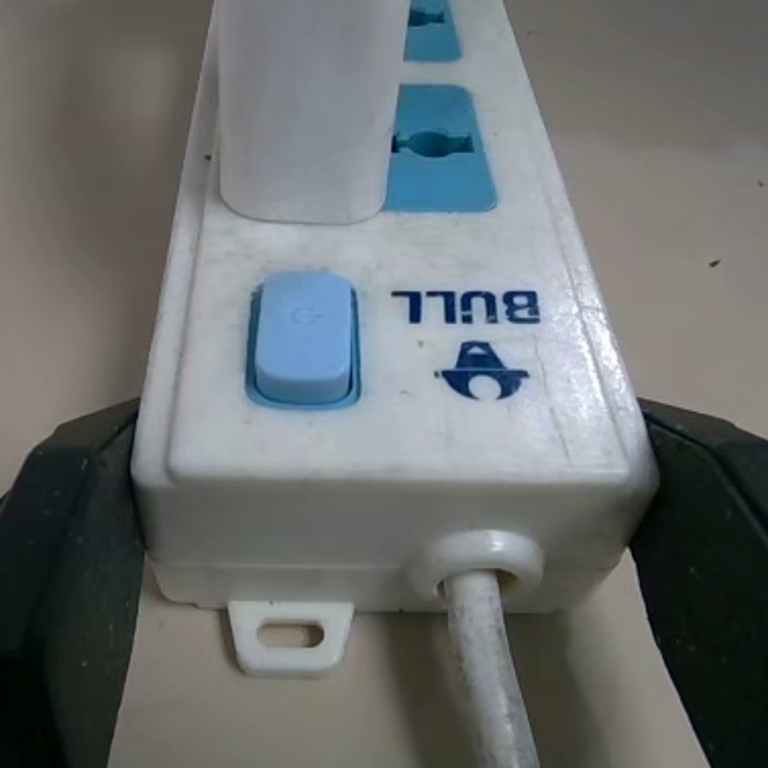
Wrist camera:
How wide is the switch @ (302, 341), so I know how far to open the claw? Reply in plain English.
Best guess: 1.2 cm.
Tell me the distance between the switch @ (302, 341) and the strip @ (384, 375). Reply in plain English.
About 1.0 cm apart.
Along the viewing direction, how far away is the strip @ (384, 375)? Reply in plain English.
Around 9.2 cm.
